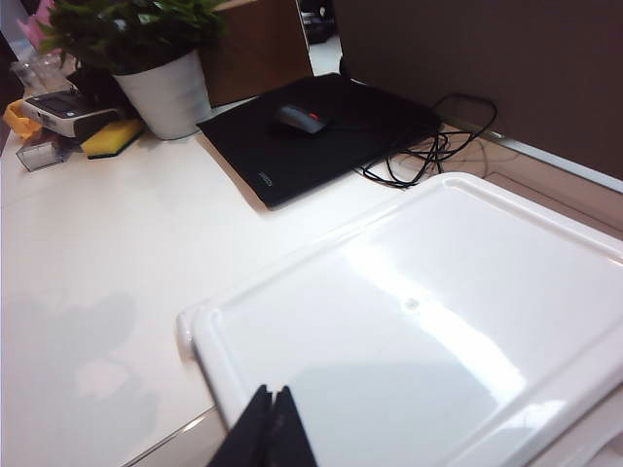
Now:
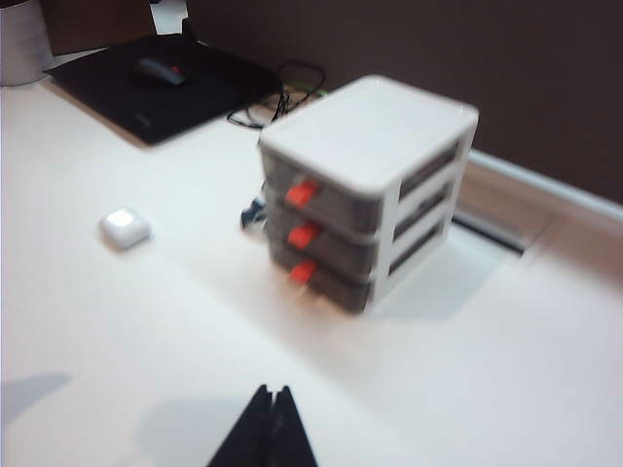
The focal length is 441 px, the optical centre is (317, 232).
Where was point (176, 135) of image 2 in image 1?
[301, 196]
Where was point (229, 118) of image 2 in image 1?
[366, 171]
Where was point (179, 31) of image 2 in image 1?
[336, 70]
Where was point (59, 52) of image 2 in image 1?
[217, 103]
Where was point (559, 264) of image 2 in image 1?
out of view
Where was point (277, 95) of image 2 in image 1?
[432, 139]
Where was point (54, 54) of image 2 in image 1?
[212, 106]
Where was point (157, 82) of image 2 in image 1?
[293, 131]
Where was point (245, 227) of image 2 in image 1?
hidden
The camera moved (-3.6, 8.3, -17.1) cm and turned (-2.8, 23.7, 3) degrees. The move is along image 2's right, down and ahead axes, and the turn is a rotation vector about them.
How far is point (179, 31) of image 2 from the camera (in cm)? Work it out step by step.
In image 1: (336, 70)
Lens distortion: small
Without the rotation = (336, 70) rotated by (2.8, -23.7, -3) degrees = (134, 35)
Disparity in x = 134 - 179 = -45 px
Pixels from centre = 134 - 317 = -183 px
Depth = (focal length × move right - pixels from centre × move ahead) / disparity = (441 × (-3.6) - (-183) × (-17.1)) / (-45) = (-1587.6 - 3129.3) / (-45) = -4716.9 / (-45) = 104.8 cm
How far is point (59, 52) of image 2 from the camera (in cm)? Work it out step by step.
In image 1: (217, 103)
Lens distortion: small
Without the rotation = (217, 103) rotated by (2.8, -23.7, -3) degrees = (-23, 60)
Disparity in x = -23 - 59 = -82 px
Pixels from centre = -23 - 317 = -340 px
Depth = (focal length × move right - pixels from centre × move ahead) / disparity = (441 × (-3.6) - (-340) × (-17.1)) / (-82) = (-1587.6 - 5814) / (-82) = -7401.6 / (-82) = 90.3 cm
